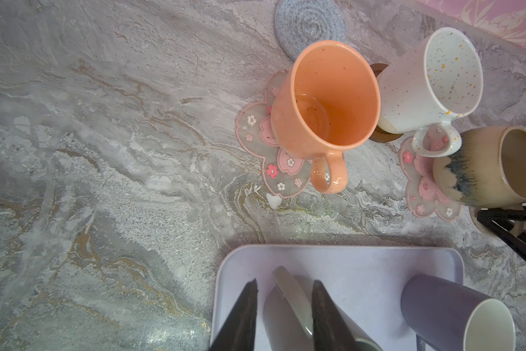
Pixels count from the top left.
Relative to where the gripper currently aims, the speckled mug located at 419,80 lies 14 cm right and 8 cm up.
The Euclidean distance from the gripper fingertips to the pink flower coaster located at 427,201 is 33 cm.
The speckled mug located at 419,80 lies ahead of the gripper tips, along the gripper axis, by 16 cm.
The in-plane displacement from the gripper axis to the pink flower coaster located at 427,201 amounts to 23 cm right and 9 cm down.
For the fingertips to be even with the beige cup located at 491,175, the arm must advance 15 cm.
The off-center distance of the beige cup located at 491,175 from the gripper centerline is 25 cm right.
